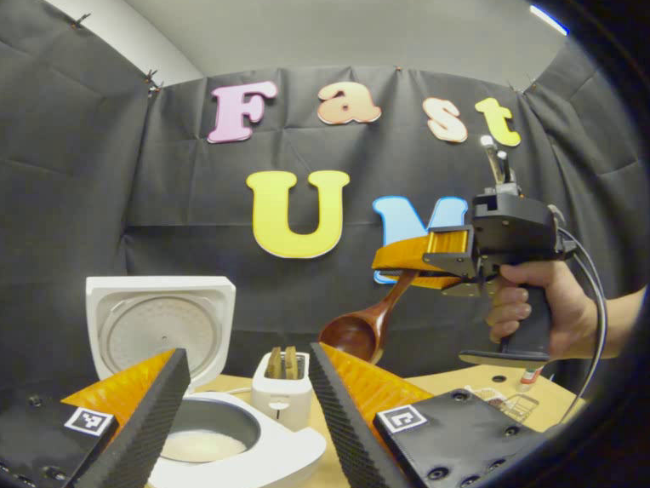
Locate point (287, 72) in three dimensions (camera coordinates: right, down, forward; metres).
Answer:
(-0.110, -0.873, 1.000)

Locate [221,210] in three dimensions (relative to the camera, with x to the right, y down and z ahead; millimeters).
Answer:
(-372, -137, 925)

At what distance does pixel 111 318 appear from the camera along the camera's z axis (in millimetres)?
293

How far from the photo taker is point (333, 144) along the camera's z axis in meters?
0.973

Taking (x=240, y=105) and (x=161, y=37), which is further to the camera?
(x=161, y=37)

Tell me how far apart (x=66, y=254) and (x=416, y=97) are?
4.976 feet

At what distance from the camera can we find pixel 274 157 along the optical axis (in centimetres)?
96.7

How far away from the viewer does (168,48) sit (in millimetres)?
1594

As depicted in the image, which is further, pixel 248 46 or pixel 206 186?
pixel 248 46

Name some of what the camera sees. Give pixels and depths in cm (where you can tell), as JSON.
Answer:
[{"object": "white rice cooker", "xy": [243, 467]}, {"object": "white toaster", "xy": [282, 399], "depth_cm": 51.0}, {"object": "wooden spoon", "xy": [361, 328]}]

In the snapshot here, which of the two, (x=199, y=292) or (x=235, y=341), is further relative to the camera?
(x=235, y=341)

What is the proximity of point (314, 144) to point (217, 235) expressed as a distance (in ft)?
1.756

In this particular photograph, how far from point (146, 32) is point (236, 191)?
2134 mm

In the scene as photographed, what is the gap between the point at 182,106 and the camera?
3.160 ft

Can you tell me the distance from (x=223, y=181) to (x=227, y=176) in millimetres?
28

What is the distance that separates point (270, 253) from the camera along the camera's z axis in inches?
36.11

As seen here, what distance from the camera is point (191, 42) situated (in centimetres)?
171.2

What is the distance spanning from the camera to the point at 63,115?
0.486 meters
